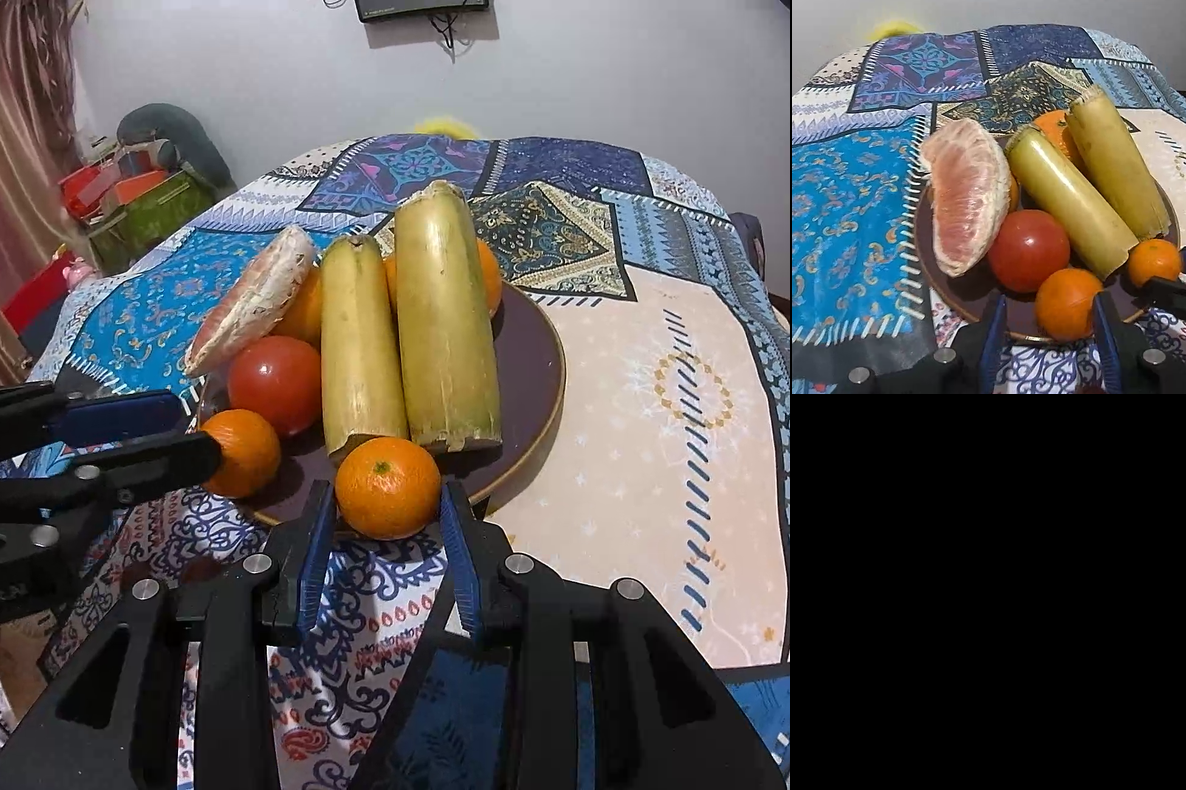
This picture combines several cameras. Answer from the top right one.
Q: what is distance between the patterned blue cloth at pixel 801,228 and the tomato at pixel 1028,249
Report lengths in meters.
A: Close to 0.196 m.
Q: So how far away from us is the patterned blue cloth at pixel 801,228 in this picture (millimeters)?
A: Its depth is about 217 mm.
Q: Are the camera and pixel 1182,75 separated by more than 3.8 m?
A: no
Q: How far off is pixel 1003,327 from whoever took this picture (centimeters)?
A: Approximately 10.3 cm.
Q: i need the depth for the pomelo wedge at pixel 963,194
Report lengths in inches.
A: About 6.2 in.
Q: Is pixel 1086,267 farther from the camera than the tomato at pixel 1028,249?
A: yes
